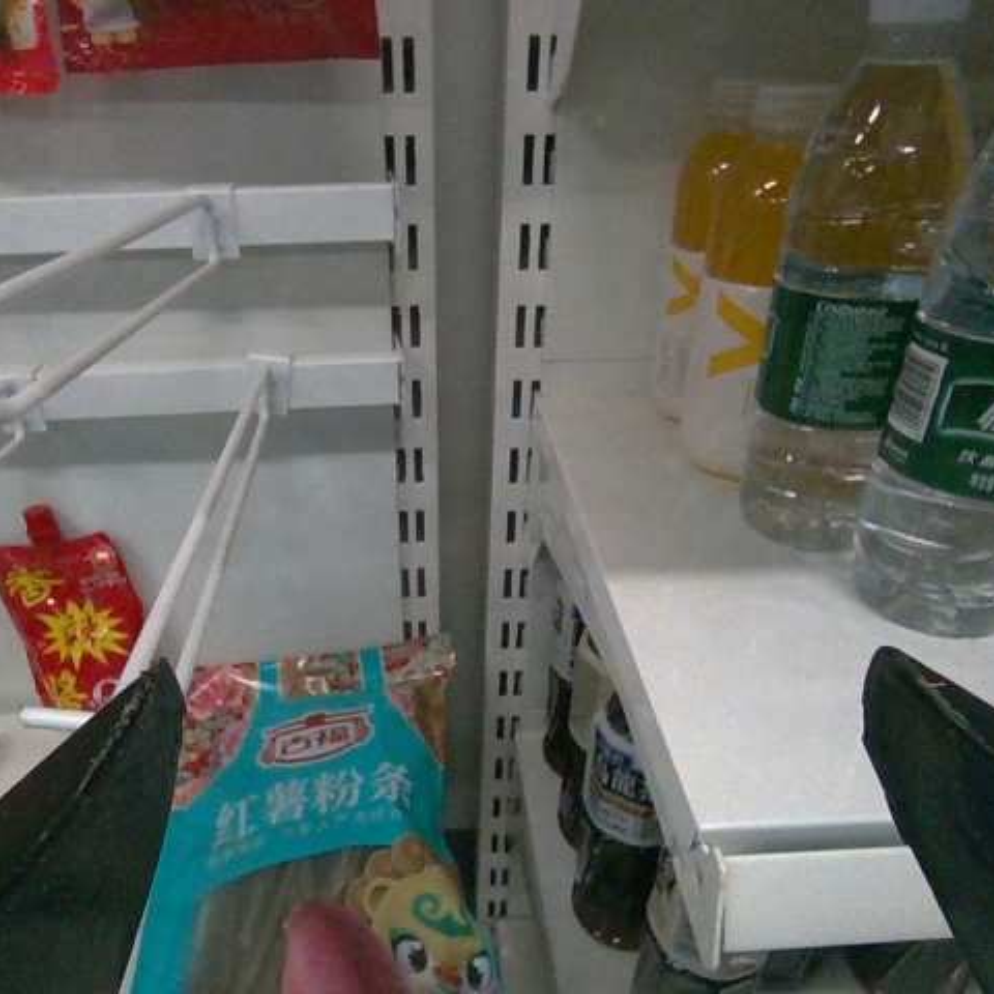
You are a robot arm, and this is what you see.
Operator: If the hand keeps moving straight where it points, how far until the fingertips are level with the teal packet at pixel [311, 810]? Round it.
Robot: 26 cm
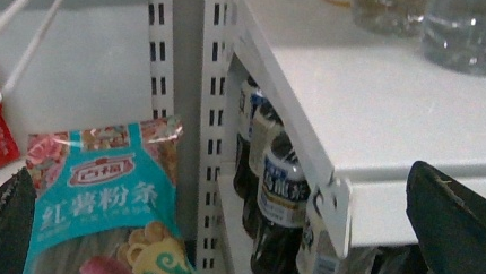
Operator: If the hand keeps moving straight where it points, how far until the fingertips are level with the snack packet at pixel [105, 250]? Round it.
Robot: 20 cm
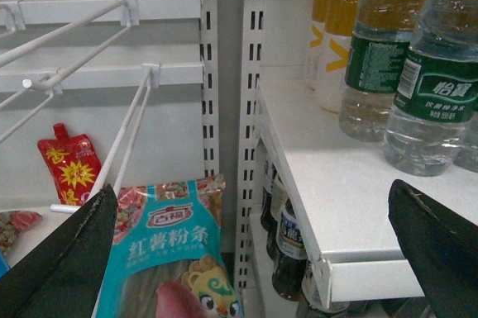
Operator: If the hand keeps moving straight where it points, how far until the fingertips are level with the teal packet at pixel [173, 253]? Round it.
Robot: 24 cm
